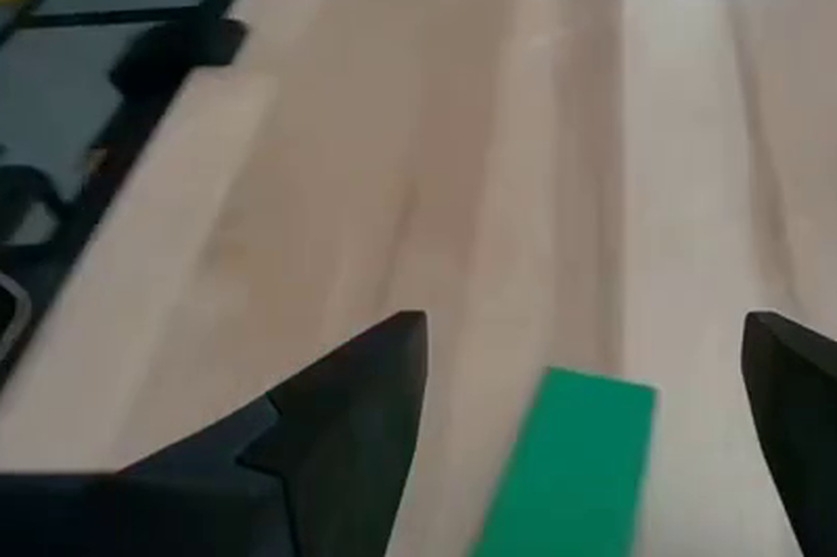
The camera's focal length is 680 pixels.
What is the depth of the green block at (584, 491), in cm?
15.0
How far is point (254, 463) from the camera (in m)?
0.061
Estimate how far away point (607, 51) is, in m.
0.261
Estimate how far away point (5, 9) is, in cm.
199.6
